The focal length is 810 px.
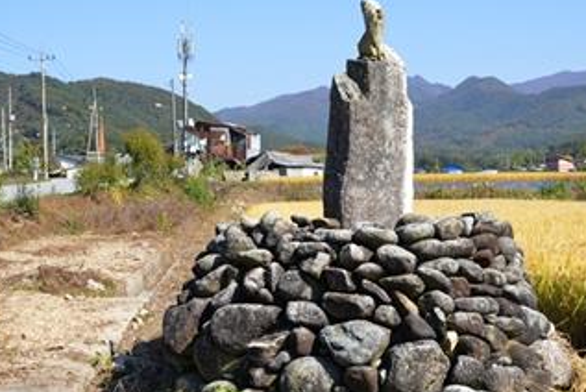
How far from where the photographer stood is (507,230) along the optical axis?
22.1ft

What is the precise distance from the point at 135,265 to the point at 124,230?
716cm

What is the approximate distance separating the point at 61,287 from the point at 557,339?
7.16 metres

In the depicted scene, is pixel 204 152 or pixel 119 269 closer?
pixel 119 269

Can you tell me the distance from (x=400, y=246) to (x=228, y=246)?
1.42 metres

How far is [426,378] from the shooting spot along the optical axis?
17.7 feet

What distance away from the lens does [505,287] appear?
6.15 meters

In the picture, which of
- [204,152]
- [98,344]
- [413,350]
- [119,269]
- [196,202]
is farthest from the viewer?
[204,152]

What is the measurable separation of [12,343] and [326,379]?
3.62 meters

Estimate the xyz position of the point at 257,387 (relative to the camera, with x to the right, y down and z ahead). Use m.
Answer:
(-0.24, 1.36, 5.80)

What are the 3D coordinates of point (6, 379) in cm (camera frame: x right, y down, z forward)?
(-220, 142, 645)

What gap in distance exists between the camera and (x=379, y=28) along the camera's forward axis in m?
7.01

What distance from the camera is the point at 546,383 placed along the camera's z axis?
18.8 feet

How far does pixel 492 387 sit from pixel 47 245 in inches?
542

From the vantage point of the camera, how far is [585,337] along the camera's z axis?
7.65 meters

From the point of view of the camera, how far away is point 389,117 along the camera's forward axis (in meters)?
6.89

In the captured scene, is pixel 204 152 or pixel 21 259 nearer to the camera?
pixel 21 259

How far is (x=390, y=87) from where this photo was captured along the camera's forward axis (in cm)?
687

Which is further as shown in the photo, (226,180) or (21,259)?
(226,180)

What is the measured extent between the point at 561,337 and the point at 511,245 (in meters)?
1.03

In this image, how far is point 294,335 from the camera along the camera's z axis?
578cm

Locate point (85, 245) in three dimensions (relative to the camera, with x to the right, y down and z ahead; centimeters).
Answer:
(-445, 106, 1797)

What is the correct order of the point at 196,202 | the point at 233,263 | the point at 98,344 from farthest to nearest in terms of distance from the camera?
the point at 196,202 > the point at 98,344 > the point at 233,263
